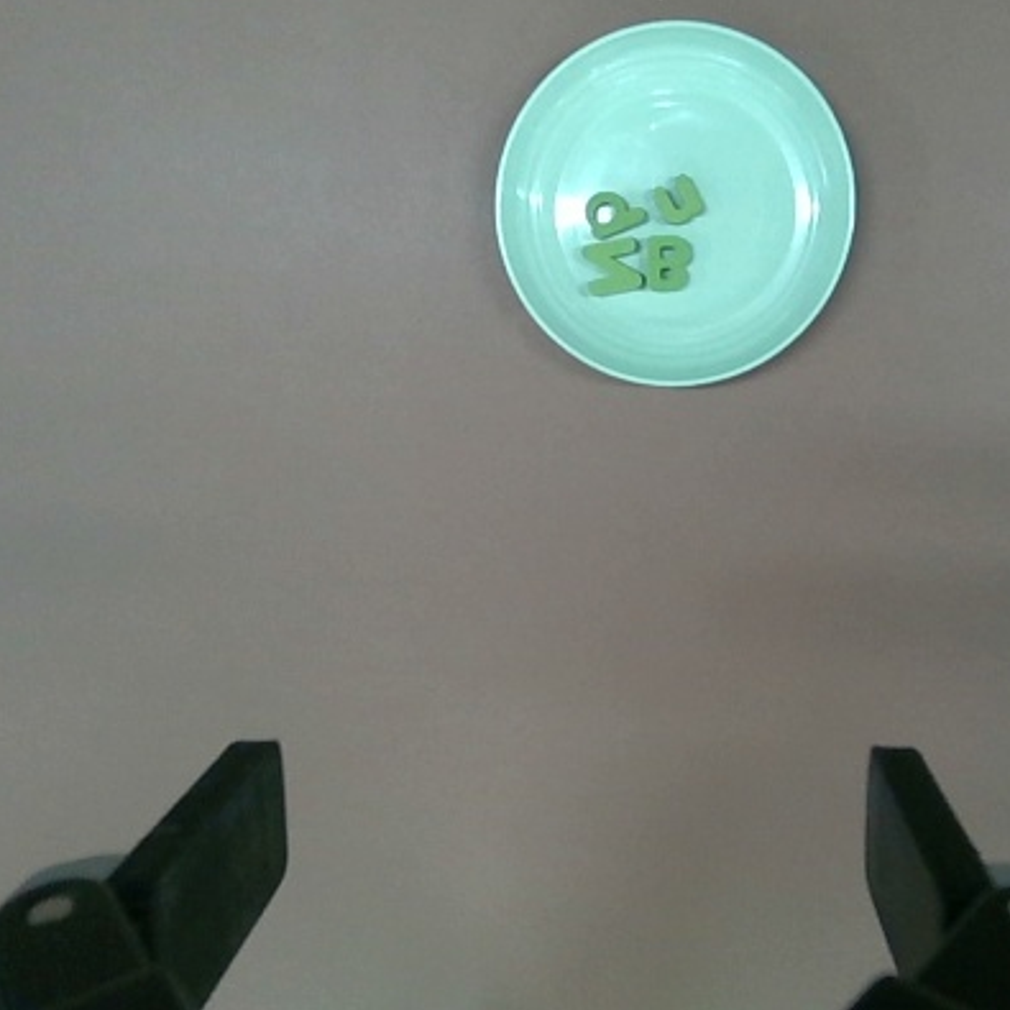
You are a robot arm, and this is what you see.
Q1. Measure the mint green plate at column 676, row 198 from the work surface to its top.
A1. Roughly 21 millimeters

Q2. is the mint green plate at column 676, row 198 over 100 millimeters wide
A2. Yes

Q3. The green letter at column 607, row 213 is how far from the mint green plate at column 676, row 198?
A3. Roughly 41 millimeters

